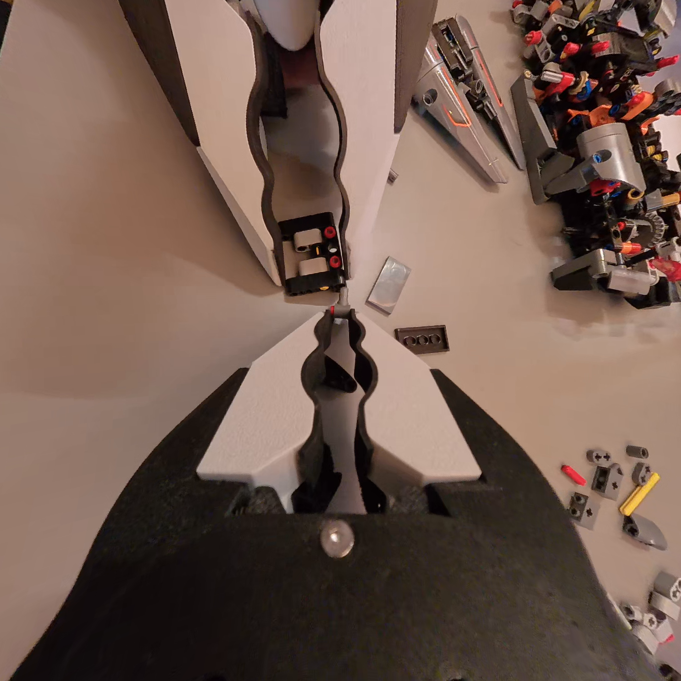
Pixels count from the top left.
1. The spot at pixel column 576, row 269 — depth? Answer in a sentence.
Along the camera's viewing axis, the spot at pixel column 576, row 269 is 18.4 centimetres out.
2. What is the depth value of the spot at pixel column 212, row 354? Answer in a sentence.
The distance between the lens and the spot at pixel column 212, row 354 is 13.8 centimetres.
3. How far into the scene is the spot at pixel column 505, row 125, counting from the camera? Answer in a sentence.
Relative to the camera, the spot at pixel column 505, row 125 sits at a depth of 20.6 centimetres.
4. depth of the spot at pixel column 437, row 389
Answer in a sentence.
The distance between the camera and the spot at pixel column 437, row 389 comes out to 8.6 centimetres.
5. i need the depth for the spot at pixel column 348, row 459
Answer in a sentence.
In this image, the depth of the spot at pixel column 348, row 459 is roughly 14.5 centimetres.
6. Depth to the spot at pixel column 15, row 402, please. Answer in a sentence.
The distance from the camera to the spot at pixel column 15, row 402 is 11.6 centimetres.
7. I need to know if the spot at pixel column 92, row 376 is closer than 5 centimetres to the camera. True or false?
False.
